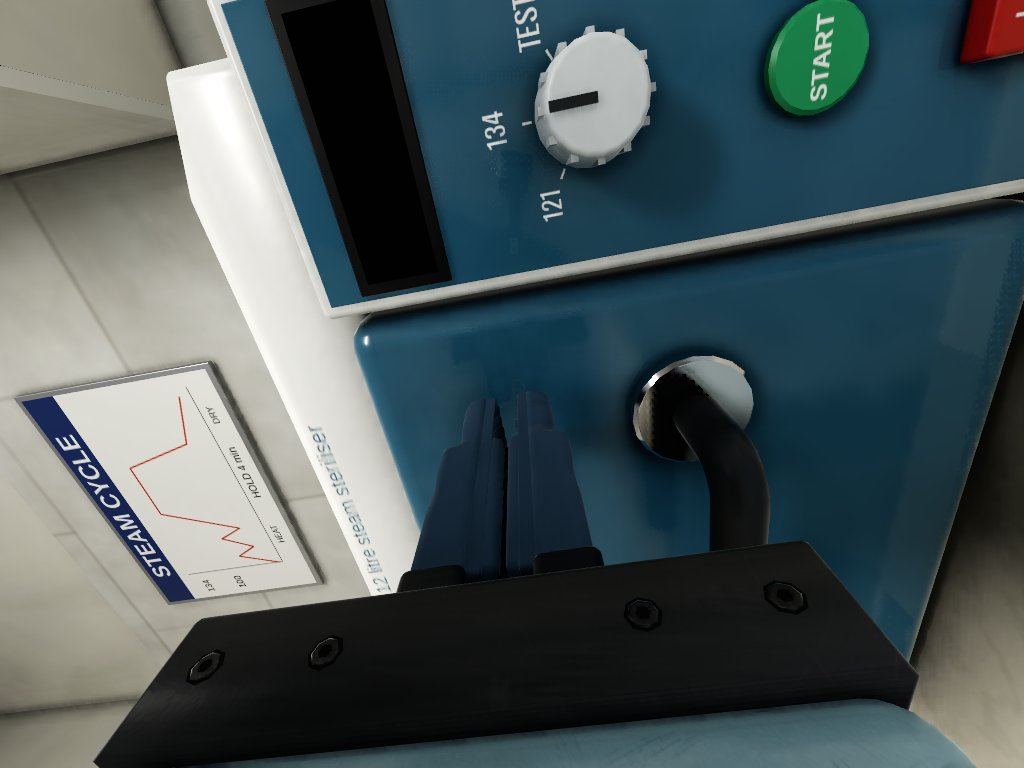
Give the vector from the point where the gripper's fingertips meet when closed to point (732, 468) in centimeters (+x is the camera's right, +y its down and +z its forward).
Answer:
(6.8, 1.0, -2.0)

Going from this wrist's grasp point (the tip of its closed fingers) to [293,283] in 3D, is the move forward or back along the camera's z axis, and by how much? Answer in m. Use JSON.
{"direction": "forward", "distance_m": 0.048}

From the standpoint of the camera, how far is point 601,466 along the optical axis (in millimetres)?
189

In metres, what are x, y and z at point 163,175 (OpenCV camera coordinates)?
(-0.484, -0.290, 0.592)

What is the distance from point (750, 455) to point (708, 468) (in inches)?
0.51

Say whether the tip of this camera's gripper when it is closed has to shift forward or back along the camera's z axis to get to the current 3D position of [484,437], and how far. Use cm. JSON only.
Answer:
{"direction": "back", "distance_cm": 2.9}

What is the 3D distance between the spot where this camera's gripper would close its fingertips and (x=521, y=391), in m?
0.03

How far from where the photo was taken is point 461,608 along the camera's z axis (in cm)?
6.1

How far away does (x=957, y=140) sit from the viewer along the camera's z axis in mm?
135

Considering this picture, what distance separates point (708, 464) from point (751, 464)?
0.49 inches

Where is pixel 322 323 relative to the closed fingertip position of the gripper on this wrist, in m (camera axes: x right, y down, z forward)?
(-0.093, -0.046, 0.056)

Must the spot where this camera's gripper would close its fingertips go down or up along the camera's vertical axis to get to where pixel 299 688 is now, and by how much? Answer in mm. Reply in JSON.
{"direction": "down", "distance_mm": 23}

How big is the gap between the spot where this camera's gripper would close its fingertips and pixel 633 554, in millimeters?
107

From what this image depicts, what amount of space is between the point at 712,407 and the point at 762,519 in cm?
4.0

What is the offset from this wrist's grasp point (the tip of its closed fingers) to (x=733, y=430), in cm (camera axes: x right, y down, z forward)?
(7.2, -0.1, -1.2)

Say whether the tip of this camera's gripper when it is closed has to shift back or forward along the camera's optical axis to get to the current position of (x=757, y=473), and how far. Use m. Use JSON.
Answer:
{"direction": "back", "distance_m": 0.021}

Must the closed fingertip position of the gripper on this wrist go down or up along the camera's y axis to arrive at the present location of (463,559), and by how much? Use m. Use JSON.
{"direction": "down", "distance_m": 0.017}

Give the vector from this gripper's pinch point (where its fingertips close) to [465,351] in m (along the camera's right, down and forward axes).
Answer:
(-0.019, -0.029, 0.014)

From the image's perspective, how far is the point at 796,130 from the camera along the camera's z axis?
134 mm

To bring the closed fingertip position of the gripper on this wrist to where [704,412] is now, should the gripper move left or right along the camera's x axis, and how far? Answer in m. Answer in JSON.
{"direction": "right", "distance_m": 0.068}
